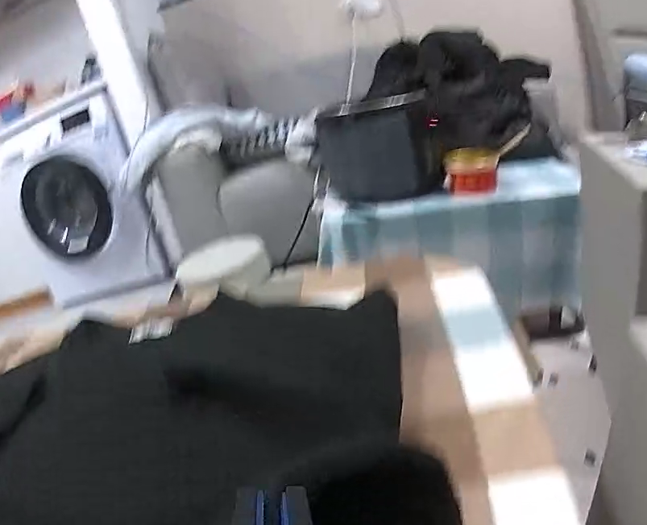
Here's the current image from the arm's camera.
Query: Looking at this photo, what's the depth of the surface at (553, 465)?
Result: about 23.6 cm
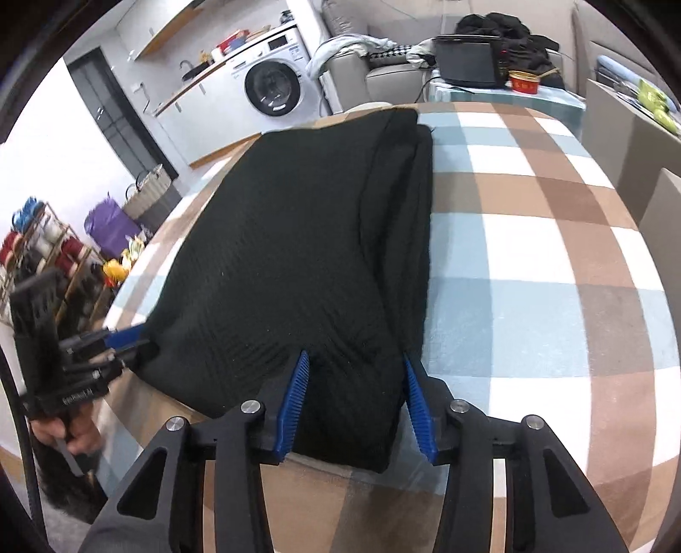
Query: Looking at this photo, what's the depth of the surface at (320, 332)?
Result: about 14.3 cm
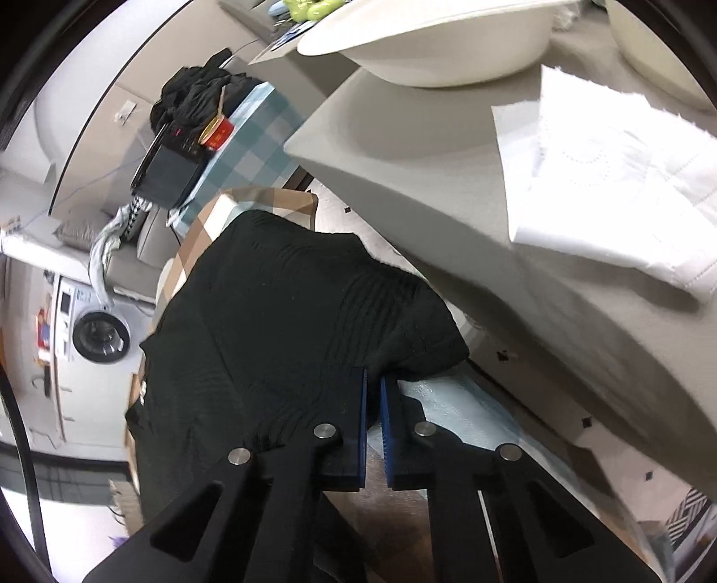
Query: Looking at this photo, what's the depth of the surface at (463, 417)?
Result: about 11.8 cm
